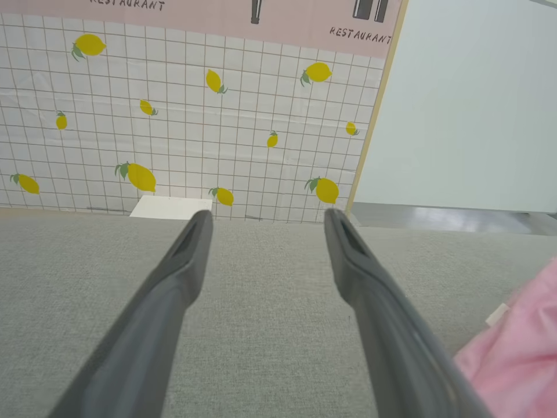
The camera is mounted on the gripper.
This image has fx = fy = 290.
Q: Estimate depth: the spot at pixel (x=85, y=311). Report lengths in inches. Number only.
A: 9.2
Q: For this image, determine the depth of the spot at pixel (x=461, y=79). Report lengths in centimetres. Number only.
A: 98.5
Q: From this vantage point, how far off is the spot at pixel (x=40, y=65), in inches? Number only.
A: 25.2
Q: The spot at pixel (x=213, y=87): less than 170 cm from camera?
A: yes
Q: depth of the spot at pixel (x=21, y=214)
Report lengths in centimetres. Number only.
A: 81.7
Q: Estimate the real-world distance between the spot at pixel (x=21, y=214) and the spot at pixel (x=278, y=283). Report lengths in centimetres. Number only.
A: 96.6
